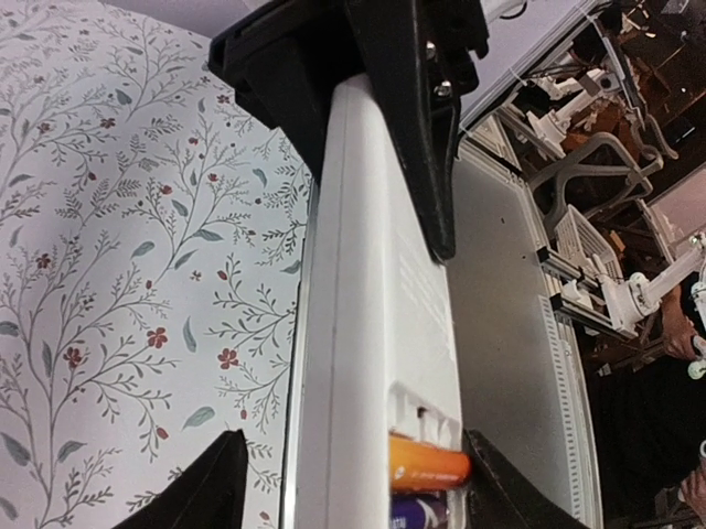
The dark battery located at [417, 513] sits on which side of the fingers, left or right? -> Right for the dark battery located at [417, 513].
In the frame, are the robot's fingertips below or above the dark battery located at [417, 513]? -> The robot's fingertips appear above the dark battery located at [417, 513] in the frame.
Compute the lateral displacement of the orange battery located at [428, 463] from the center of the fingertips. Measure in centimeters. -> 1.4 cm to the right, approximately.
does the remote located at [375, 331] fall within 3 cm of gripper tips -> no
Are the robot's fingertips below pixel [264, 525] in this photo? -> No.
